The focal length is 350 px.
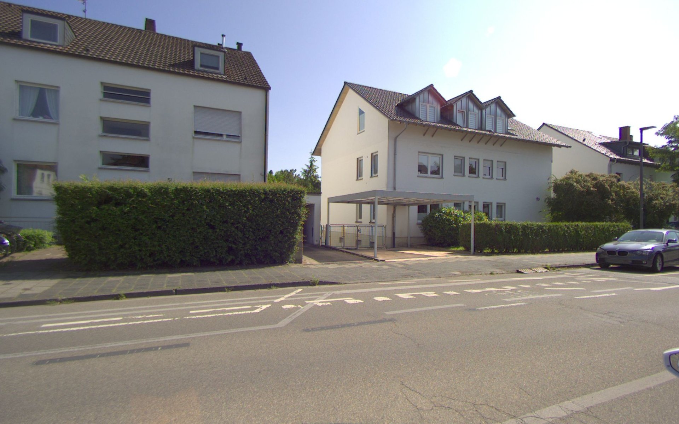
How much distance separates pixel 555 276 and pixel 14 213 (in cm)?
1868

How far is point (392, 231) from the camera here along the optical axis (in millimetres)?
20173

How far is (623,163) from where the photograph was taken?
29.8 metres

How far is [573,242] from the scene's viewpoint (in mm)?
18257

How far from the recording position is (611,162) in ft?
95.1

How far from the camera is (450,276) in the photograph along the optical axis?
30.0 feet

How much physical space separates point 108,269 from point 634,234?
59.2ft

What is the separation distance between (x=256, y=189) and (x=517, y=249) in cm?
1235

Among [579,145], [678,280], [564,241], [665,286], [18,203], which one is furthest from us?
[579,145]

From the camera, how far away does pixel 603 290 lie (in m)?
7.48

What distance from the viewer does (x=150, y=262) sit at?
30.7 feet

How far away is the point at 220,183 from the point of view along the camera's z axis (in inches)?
390

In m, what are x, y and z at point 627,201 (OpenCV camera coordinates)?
(18.17, -0.82, 22.15)

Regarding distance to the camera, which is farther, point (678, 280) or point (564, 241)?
point (564, 241)

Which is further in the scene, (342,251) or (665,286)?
(342,251)

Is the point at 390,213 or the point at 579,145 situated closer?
the point at 390,213

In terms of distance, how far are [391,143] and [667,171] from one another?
30.9 meters

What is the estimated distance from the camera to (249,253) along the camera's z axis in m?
10.8

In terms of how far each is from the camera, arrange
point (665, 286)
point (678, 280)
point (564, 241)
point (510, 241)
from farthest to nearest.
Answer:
point (564, 241) → point (510, 241) → point (678, 280) → point (665, 286)

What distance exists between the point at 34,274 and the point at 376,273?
7.86m

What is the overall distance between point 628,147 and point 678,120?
3.62 m

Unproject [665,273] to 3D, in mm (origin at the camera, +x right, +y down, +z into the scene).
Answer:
(9402, 1653, 10115)

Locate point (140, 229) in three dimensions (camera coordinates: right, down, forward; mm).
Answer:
(-5335, 384, 9231)
